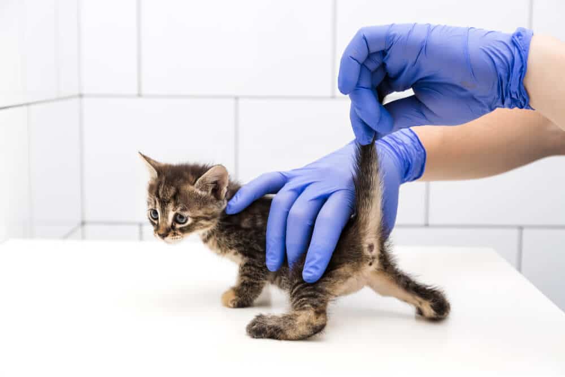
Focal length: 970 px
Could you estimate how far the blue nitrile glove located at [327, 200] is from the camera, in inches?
Roughly 29.1 inches from the viewpoint.
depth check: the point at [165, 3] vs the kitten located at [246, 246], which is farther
It's the point at [165, 3].
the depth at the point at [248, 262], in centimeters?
About 74.4 centimeters from the camera.
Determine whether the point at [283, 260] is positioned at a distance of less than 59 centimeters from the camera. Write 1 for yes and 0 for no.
0
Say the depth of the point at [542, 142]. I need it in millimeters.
It's roughly 899 millimeters from the lens.
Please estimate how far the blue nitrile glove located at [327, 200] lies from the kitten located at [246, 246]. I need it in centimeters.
About 7.2 centimeters, straight-line.
